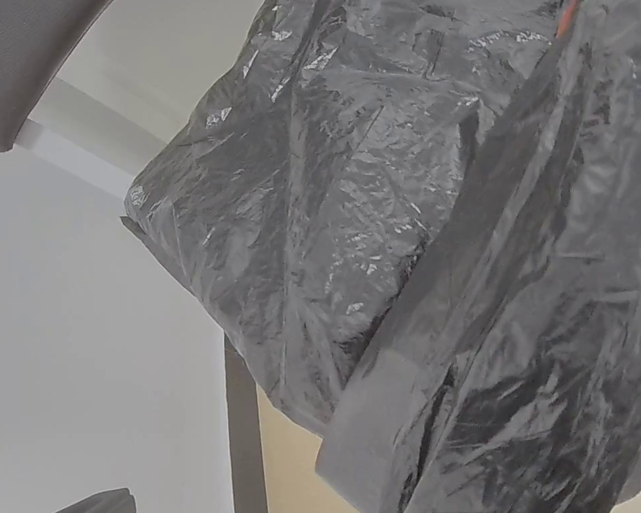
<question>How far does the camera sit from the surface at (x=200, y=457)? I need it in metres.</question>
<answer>roughly 0.568 m</answer>
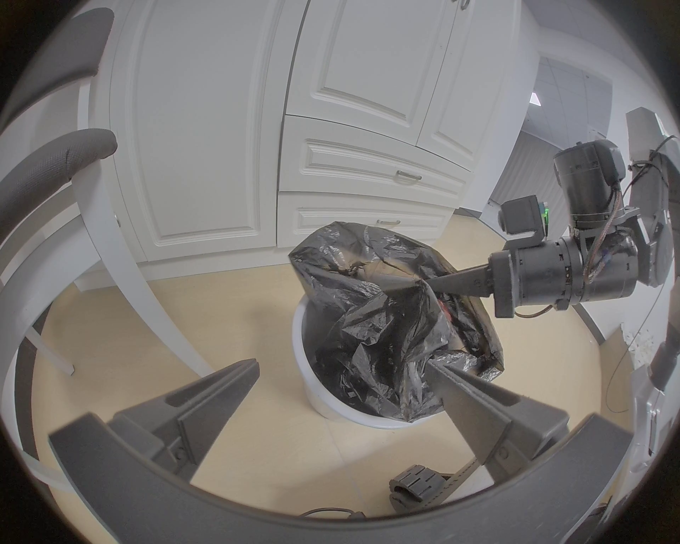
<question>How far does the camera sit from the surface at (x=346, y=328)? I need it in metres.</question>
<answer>roughly 0.174 m</answer>
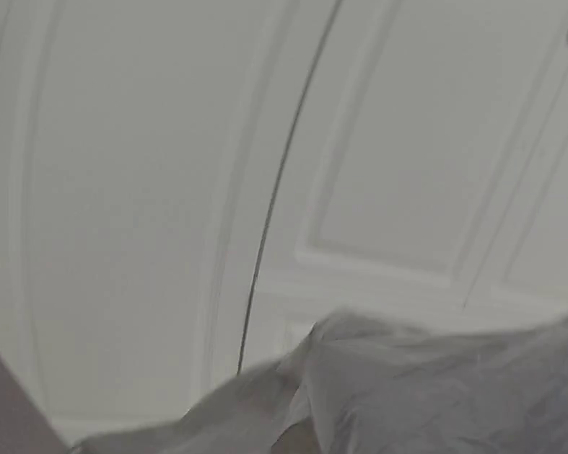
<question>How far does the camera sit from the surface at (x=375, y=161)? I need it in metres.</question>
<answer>roughly 0.549 m</answer>
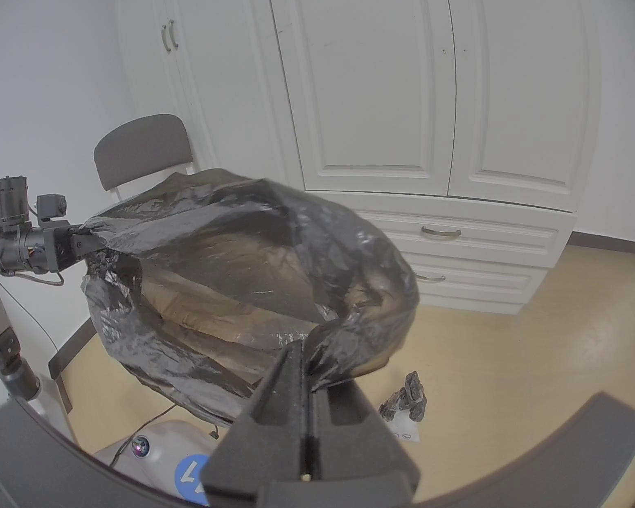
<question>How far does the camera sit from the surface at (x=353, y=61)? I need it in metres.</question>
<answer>roughly 0.354 m</answer>
